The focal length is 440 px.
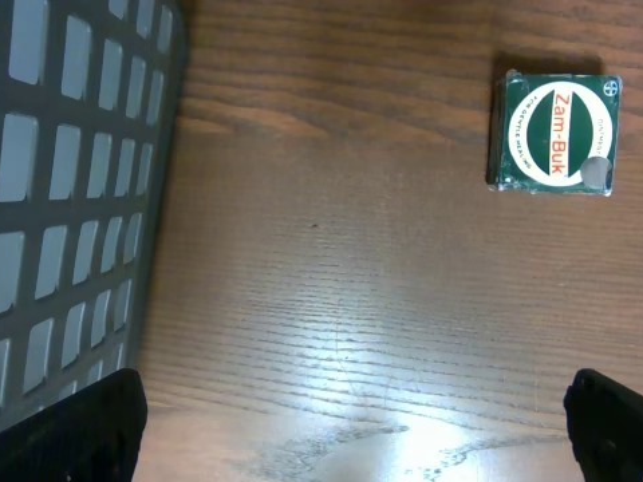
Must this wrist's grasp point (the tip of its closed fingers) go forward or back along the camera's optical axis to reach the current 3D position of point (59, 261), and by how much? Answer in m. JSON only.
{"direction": "forward", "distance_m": 0.088}

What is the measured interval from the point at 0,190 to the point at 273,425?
0.212 m

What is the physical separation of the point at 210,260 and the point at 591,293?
9.33 inches

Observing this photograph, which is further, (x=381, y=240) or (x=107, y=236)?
(x=381, y=240)

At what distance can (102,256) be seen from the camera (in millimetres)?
220

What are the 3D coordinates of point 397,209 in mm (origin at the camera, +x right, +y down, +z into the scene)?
(46, -19, 264)

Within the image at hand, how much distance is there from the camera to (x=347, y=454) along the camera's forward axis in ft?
0.929

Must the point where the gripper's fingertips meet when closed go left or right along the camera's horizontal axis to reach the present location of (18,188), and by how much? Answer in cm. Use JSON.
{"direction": "left", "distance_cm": 10.5}

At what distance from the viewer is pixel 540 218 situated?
0.253m

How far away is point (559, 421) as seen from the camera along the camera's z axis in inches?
10.34

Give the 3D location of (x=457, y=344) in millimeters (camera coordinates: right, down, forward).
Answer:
(85, 65, 267)

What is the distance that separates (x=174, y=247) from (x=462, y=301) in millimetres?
185

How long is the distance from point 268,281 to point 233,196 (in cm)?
5.8

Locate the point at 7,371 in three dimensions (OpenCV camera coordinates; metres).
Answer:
(-0.111, 0.046, 0.161)

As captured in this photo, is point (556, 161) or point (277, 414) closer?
point (556, 161)

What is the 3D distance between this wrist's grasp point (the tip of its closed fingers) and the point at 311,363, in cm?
19.1

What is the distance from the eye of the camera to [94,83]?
7.14 inches

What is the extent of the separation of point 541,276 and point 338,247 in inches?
4.95

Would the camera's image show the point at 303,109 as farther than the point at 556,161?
Yes

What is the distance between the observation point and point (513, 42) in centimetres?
24.5

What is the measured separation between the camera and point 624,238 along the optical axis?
24.7 centimetres

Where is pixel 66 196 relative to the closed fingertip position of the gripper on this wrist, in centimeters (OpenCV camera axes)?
(-10.7, -5.2, 8.4)

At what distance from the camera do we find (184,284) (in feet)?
0.940

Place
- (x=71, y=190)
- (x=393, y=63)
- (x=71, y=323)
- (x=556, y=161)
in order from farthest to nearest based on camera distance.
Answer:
(x=393, y=63) → (x=556, y=161) → (x=71, y=323) → (x=71, y=190)

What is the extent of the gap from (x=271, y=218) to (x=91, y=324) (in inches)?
4.42

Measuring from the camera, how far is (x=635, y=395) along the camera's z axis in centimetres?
7.3

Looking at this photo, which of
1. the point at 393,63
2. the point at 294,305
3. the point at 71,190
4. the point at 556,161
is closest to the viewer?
the point at 71,190
